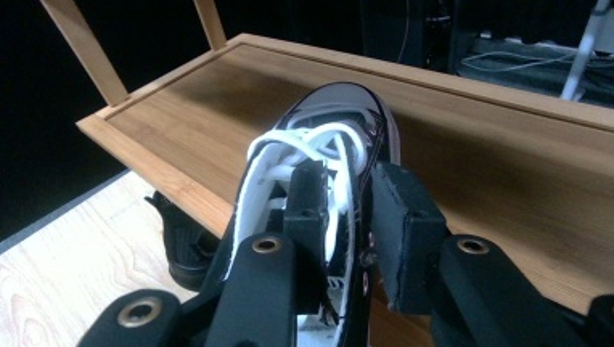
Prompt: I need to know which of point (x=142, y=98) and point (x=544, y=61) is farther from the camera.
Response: Point (x=544, y=61).

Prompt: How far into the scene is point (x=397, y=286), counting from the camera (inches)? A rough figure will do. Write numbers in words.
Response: Three inches.

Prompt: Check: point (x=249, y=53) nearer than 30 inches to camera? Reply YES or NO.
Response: YES.

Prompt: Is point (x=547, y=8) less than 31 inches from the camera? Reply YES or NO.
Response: NO.

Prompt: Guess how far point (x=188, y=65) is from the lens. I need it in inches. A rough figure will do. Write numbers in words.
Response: Sixteen inches.

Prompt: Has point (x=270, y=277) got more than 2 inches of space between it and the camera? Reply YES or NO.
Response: YES.

